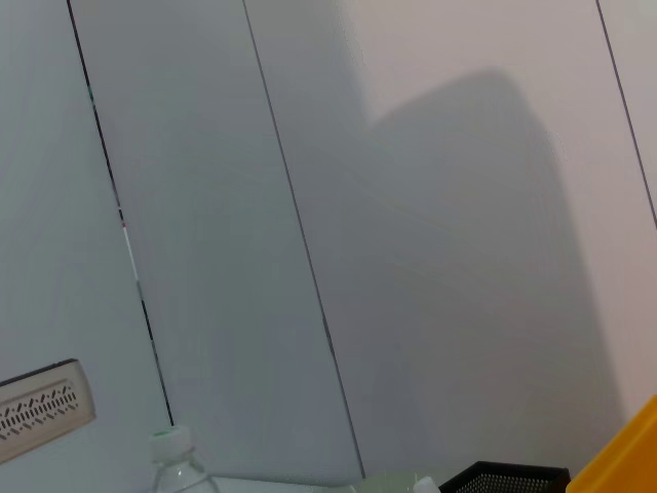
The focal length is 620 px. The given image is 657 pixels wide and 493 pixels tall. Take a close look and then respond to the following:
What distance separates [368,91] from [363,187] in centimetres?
10.4

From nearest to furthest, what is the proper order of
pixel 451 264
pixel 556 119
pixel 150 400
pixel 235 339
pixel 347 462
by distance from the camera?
pixel 556 119 → pixel 451 264 → pixel 347 462 → pixel 235 339 → pixel 150 400

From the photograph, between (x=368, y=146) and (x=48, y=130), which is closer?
(x=368, y=146)

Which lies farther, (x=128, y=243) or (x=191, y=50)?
(x=128, y=243)

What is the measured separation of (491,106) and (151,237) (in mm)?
619

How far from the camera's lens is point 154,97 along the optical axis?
938 mm

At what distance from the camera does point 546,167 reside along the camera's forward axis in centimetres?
56.0

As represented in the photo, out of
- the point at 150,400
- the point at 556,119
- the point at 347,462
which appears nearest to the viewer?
the point at 556,119

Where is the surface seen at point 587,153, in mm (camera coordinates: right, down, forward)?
(215, -81, 535)

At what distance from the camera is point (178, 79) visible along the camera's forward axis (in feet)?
2.939

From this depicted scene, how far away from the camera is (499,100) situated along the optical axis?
58.0 centimetres

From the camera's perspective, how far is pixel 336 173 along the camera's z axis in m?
0.727

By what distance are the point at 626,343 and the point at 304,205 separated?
1.292 ft

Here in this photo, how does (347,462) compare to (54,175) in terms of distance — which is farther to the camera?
(54,175)

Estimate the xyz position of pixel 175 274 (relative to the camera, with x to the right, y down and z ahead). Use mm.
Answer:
(-252, 42, 979)

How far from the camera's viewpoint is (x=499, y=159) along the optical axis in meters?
0.589

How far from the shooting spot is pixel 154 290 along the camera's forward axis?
40.27 inches

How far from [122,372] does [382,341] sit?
1.637 ft

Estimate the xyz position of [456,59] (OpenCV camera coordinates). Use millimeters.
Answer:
(116, -182, 602)

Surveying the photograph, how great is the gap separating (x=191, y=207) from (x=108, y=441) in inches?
15.32

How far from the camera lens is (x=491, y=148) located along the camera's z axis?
59.2 centimetres

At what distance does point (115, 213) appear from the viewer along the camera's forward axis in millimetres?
1044

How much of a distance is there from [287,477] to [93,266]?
0.452 metres
